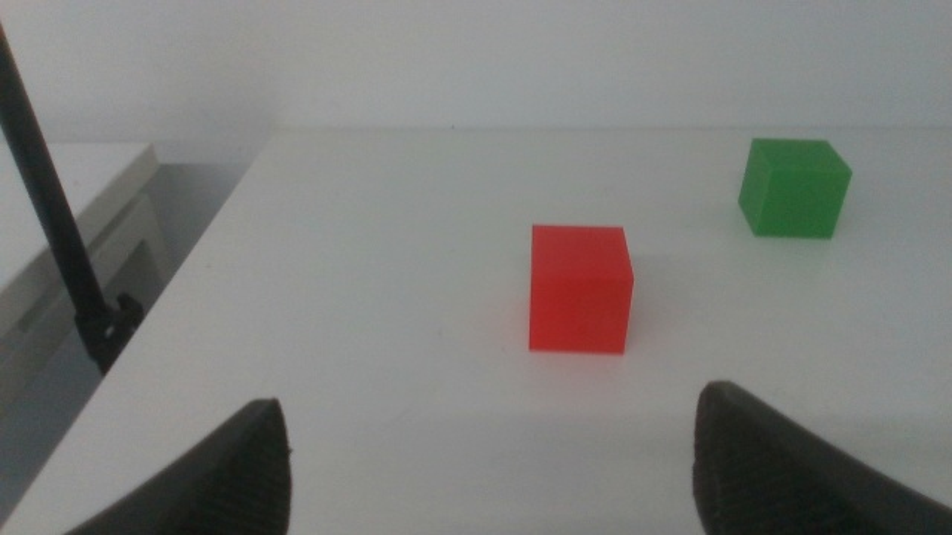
Operator: Told to pick the object farther left in the photo, which should the robot choose: the green cube at (796, 189) or the red cube at (580, 290)?
Robot: the red cube
Operator: Slicing the image top to bottom at a point between the green cube at (796, 189) and the red cube at (580, 290), would the red cube at (580, 290) be in the right or left half?
Robot: left
